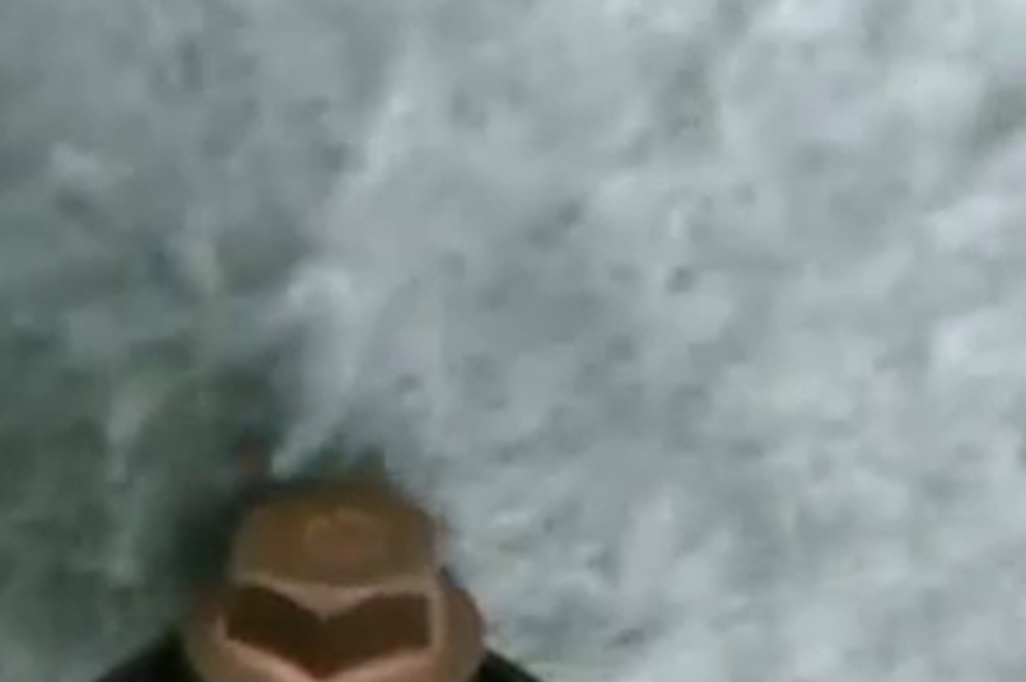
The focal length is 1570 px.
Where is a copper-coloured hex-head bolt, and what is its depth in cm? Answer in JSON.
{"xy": [341, 627], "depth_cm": 10.2}
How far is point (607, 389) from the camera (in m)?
0.106
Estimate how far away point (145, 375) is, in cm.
10.6
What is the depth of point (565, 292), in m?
0.103
